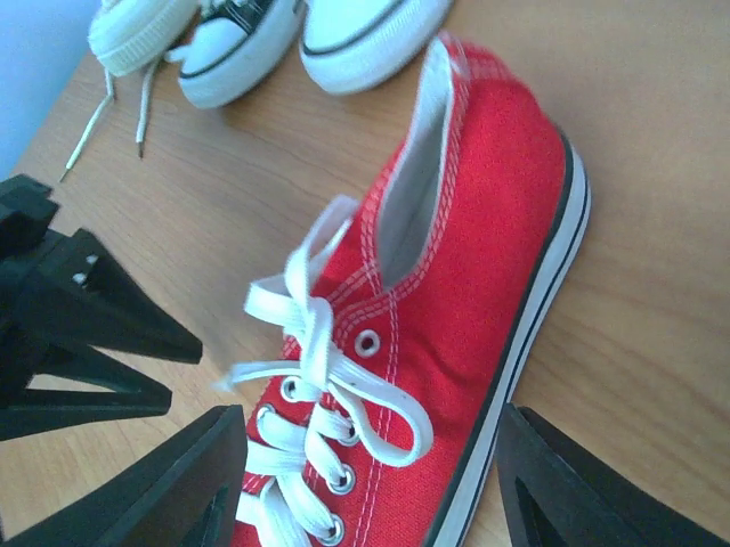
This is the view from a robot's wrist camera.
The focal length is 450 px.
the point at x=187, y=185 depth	33.6 cm.
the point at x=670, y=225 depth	15.7 cm.
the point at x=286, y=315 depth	14.2 cm.
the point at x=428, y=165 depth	15.8 cm.
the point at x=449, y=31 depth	24.4 cm.
